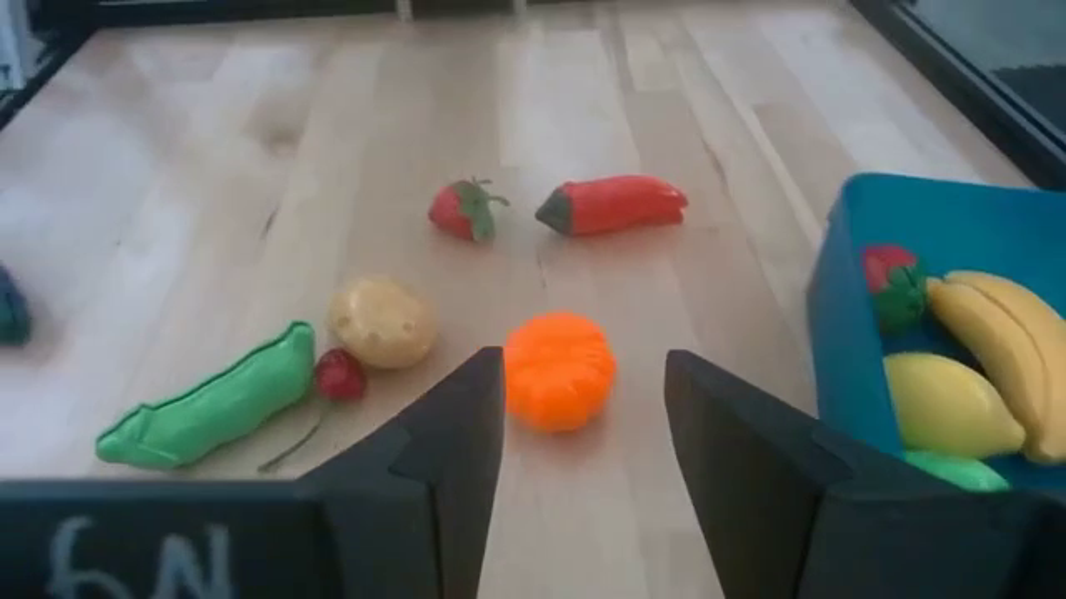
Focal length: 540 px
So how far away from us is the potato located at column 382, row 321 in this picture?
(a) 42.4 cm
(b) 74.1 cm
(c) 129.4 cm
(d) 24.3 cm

d

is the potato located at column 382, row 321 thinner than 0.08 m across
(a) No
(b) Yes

b

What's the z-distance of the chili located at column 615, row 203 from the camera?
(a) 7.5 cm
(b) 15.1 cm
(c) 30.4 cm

c

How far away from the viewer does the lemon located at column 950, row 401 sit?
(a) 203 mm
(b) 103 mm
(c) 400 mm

a

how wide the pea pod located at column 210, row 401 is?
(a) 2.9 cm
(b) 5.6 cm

a

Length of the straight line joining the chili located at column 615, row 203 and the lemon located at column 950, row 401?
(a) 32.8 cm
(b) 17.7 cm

b

